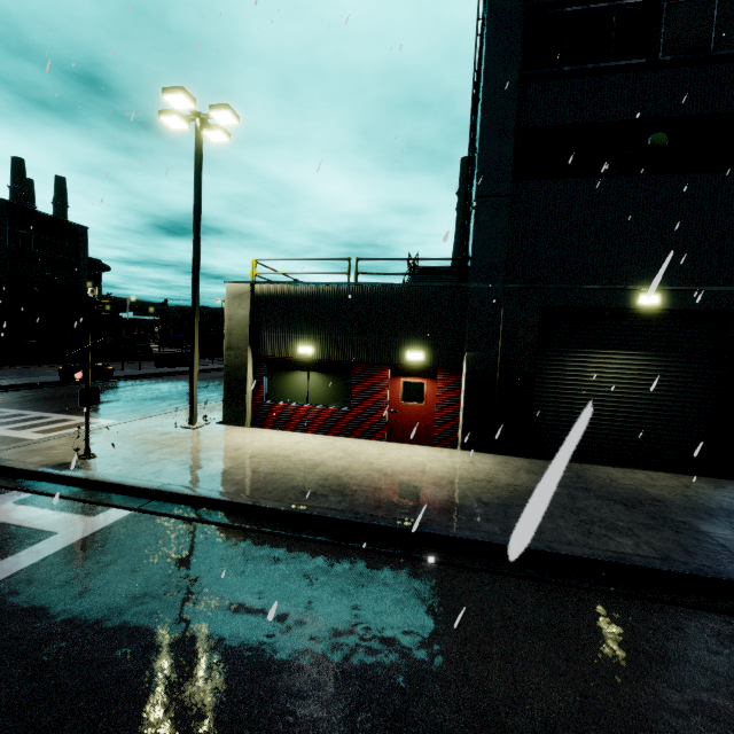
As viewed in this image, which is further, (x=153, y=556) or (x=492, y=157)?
(x=492, y=157)

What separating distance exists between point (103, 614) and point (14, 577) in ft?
5.47

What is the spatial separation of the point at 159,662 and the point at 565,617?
183 inches

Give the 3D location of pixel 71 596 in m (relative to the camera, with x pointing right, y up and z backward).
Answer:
(-3.64, -2.83, -4.52)

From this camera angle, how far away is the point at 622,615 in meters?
4.69

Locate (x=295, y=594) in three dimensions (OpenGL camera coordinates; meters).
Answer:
(-0.93, -2.96, -4.77)

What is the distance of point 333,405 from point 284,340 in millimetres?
2722

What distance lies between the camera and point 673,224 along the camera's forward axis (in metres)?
9.73

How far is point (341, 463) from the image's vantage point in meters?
9.23

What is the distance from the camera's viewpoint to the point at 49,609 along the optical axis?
430 centimetres

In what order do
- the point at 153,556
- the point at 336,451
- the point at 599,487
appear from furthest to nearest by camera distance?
the point at 336,451, the point at 599,487, the point at 153,556

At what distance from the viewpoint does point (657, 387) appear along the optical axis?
10.3 m

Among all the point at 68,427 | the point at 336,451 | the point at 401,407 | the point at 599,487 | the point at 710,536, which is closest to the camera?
the point at 710,536

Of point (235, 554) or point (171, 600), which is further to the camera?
point (235, 554)

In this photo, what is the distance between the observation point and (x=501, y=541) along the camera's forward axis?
579 cm

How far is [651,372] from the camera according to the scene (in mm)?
10305

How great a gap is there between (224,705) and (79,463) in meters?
7.31

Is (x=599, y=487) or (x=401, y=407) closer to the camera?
(x=599, y=487)

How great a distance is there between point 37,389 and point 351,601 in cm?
2325

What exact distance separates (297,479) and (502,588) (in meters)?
4.52

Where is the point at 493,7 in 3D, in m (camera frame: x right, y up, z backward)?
(3.54, 10.03, -10.24)

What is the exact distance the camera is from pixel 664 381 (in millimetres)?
10250

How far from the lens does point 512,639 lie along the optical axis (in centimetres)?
420
